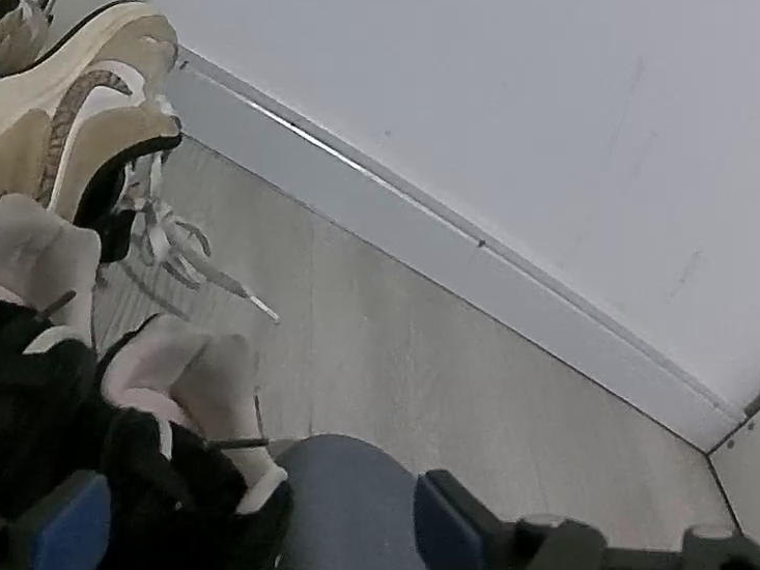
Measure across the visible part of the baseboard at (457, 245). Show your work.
Real span ≈ 5.7 cm
Edge pixels: (435, 282), (471, 225)
Span in pixels = sqrt((471 - 435)^2 + (282 - 225)^2) = 67 px
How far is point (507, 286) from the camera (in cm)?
64.1
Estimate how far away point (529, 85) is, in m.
0.551
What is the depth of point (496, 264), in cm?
63.0
